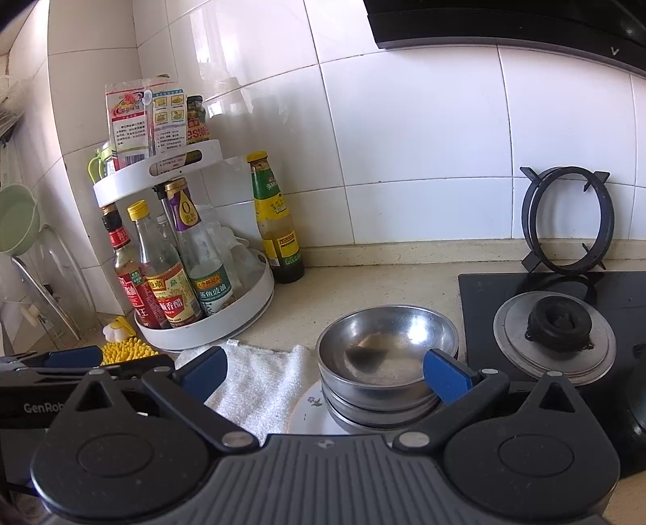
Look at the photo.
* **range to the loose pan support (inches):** 18
